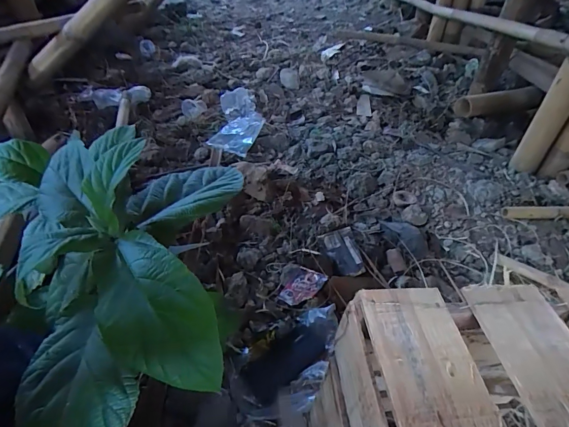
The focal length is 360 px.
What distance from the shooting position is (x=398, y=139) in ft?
4.197

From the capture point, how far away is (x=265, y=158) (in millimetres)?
1191

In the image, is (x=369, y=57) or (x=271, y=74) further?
(x=369, y=57)

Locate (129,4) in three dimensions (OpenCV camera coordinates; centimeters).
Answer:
(-52.2, -70.5, 120.3)

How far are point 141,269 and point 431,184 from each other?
97.6 cm

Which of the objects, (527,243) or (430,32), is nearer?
(527,243)

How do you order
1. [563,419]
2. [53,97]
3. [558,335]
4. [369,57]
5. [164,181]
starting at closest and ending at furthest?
[563,419], [558,335], [164,181], [53,97], [369,57]

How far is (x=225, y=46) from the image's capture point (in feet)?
6.220

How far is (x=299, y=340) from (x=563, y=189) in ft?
3.114

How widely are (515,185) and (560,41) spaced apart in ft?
1.343

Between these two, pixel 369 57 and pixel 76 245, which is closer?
pixel 76 245

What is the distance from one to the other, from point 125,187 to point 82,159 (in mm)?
68

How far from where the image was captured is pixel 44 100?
1.285 m

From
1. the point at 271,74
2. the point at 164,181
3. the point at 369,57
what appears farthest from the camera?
the point at 369,57

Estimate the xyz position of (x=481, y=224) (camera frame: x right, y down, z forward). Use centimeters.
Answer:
(57.1, 3.2, 103.0)

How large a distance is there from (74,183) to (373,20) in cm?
214.4

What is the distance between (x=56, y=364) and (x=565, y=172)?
4.594 feet

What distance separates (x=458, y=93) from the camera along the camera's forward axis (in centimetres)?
156.5

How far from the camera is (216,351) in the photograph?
0.415 metres

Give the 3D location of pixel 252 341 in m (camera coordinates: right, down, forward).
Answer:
(-0.066, 0.267, 0.744)

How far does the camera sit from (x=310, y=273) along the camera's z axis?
857 mm

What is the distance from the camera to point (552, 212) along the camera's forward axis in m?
1.022

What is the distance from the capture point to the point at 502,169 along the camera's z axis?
120.4 centimetres
